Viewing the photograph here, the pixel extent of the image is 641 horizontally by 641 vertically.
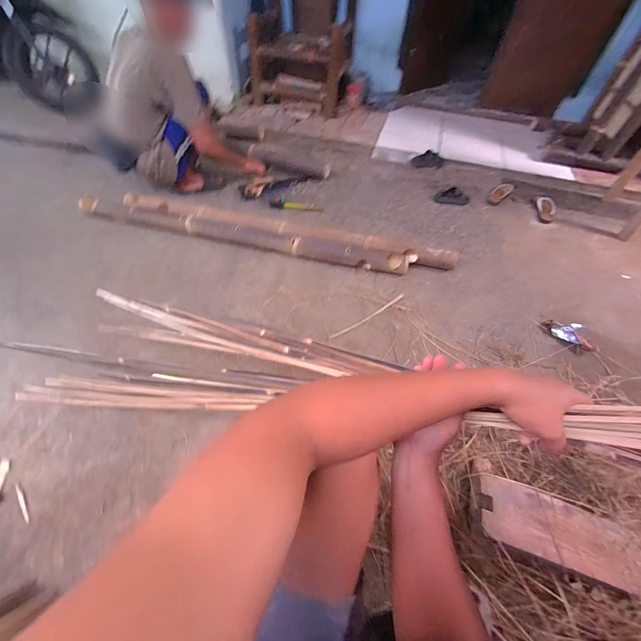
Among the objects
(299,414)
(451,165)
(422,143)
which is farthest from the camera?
(422,143)

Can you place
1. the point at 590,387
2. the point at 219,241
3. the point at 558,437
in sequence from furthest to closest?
the point at 219,241 > the point at 590,387 > the point at 558,437

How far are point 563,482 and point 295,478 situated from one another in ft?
3.018

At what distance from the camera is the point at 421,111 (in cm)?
216.7

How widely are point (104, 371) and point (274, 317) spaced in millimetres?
556

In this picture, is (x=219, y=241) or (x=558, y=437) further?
(x=219, y=241)

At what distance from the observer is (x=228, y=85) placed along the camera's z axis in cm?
203.8

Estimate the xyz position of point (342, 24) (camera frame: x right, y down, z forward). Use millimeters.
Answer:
(146, -2025, 2093)

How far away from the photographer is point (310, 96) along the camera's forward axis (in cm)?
210.3

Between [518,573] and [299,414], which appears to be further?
[518,573]

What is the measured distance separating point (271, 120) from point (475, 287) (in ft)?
5.707

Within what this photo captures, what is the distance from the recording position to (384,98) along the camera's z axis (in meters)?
2.209

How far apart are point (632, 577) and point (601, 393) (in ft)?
1.732

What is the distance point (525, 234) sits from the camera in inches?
57.46

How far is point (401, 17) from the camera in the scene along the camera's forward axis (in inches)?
76.69

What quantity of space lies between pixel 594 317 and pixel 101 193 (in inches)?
88.75

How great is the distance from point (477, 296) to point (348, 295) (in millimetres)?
515

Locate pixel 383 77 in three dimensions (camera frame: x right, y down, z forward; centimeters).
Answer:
(45.3, -175.4, 221.1)

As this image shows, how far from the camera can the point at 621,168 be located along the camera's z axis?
168.3cm

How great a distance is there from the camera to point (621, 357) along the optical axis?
1.231 meters

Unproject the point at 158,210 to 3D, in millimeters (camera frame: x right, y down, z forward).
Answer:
(-713, -483, 1320)

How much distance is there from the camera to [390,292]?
4.016 ft

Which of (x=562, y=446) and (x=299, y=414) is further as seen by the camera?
(x=562, y=446)
